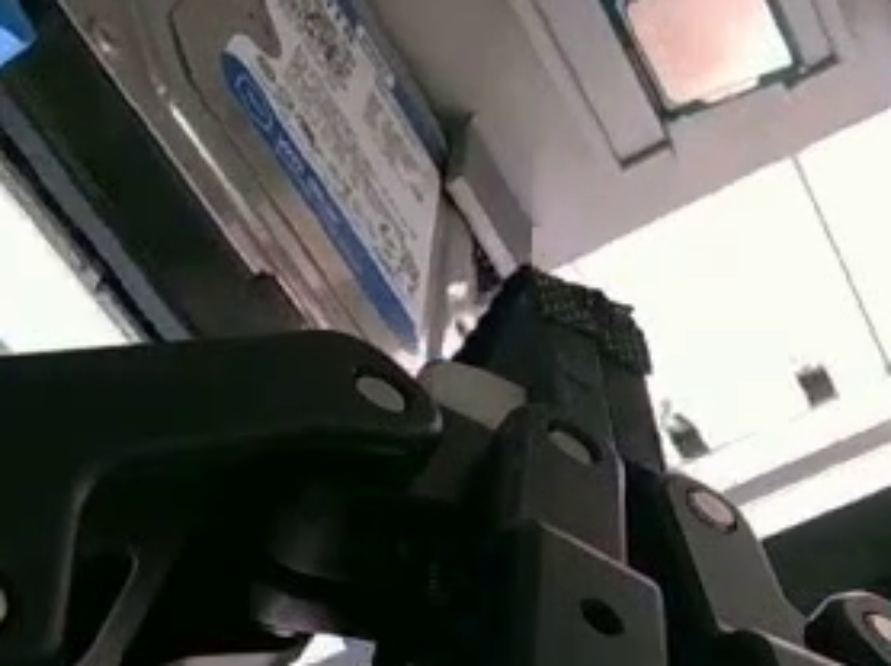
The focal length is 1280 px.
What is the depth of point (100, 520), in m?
0.091
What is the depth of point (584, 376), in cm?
14.4
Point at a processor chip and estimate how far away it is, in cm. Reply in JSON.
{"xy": [713, 46], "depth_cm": 29.4}
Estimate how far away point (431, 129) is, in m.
0.300
